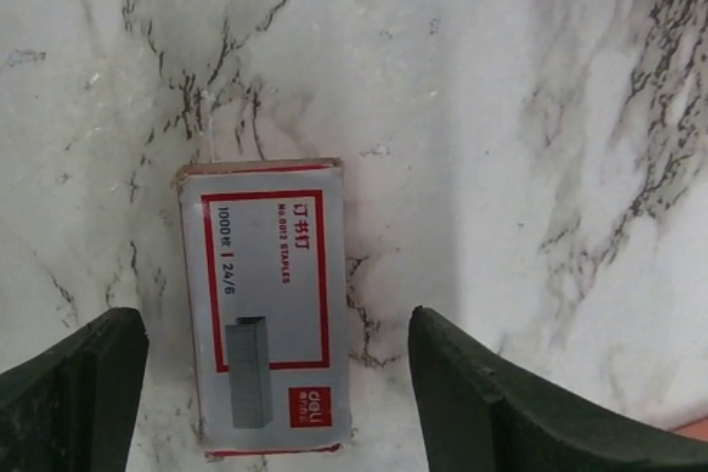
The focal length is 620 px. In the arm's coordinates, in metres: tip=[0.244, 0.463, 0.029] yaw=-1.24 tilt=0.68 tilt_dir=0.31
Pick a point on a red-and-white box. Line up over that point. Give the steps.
Red-and-white box: pixel (260, 207)
Spot straight below the gripper: (274, 319)
Gap right in the picture ≈ -0.003 m
Gap up in the picture ≈ 0.028 m
Picture right, in the arm's axes = (cos(yaw), sin(yaw)) = (cos(-1.24), sin(-1.24)) = (0.325, -0.946)
Picture up, in the arm's axes = (-sin(yaw), cos(yaw)) = (0.946, 0.325)
Move = gap right × picture right + gap up × picture up = -0.003 × (0.325, -0.946) + 0.028 × (0.946, 0.325) = (0.026, 0.012) m
Target = tip + move = (0.244, 0.463) + (0.026, 0.012) = (0.270, 0.475) m
Length of the move = √(0.026² + 0.012²) = 0.029 m
Already lined up (within 0.02 m)? 0.029 ≥ 0.02, so no
